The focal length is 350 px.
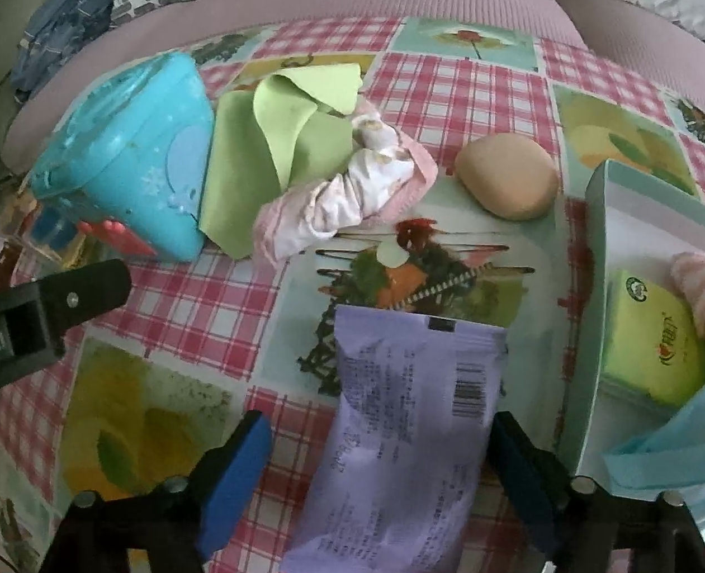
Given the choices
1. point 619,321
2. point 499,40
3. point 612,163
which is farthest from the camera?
point 499,40

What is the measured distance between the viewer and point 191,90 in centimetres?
12.0

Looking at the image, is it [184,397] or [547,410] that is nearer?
[547,410]

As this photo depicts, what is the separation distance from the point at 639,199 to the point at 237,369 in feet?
0.674

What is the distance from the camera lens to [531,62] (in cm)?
19.9

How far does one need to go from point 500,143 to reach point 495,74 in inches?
3.93

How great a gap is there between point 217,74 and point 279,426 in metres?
0.289

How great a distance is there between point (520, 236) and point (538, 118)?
0.097m

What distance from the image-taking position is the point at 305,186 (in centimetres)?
12.8

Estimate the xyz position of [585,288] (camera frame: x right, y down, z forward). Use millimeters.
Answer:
(101, -2, 126)

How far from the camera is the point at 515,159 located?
0.457 ft

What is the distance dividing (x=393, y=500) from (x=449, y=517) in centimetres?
1.9

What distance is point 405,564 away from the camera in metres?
0.081

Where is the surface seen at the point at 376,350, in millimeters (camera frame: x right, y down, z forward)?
(8, 21, 109)

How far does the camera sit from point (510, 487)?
8.1 cm

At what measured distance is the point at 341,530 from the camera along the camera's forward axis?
0.283ft

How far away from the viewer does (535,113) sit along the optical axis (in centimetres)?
17.4

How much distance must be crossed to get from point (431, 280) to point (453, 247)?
19mm

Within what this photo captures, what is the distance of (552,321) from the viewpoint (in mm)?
122

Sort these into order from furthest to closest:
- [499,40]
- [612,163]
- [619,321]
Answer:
[499,40]
[612,163]
[619,321]

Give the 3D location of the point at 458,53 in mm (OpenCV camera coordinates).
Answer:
(76, -181, 210)

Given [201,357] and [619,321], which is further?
[201,357]
